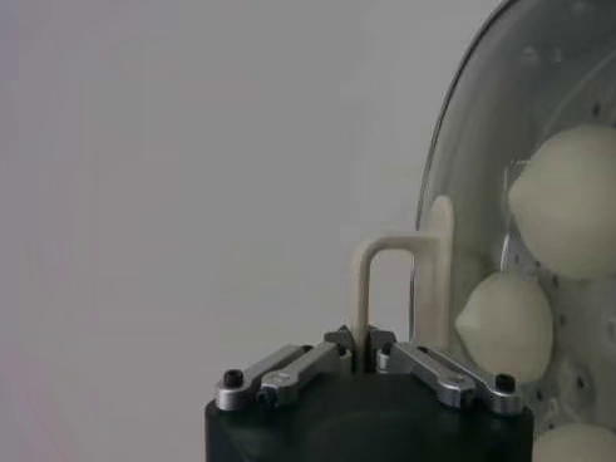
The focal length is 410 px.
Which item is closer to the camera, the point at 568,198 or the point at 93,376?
the point at 568,198

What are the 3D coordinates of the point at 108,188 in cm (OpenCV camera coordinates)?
(-23.0, -4.9, 49.6)

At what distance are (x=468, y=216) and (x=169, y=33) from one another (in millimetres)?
393

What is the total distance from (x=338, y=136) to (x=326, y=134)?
0.044 feet

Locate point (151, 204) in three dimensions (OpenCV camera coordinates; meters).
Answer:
(-0.181, -0.031, 0.496)

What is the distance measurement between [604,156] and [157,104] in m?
0.45

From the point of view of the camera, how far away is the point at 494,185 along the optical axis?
0.912ft

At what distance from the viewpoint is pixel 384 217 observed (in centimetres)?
49.3

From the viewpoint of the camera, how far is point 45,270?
1.653 feet

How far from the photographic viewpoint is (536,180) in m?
0.20

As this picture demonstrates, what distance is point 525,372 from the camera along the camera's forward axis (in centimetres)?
24.9

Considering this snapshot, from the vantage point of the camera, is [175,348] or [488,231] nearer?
[488,231]

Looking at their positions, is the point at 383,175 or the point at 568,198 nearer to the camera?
the point at 568,198

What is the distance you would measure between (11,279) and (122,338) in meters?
0.14

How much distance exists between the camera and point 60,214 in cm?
49.9

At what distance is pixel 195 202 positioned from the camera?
1.628 feet

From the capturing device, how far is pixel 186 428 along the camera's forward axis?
0.52 m

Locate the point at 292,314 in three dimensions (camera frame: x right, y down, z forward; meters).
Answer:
(-0.017, 0.101, 0.503)

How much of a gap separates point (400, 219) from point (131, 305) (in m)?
0.34

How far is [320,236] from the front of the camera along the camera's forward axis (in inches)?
19.56

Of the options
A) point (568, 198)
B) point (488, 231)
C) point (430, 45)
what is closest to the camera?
point (568, 198)

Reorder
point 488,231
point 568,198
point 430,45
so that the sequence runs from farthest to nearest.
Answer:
point 430,45, point 488,231, point 568,198

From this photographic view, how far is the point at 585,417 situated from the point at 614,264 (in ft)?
0.31
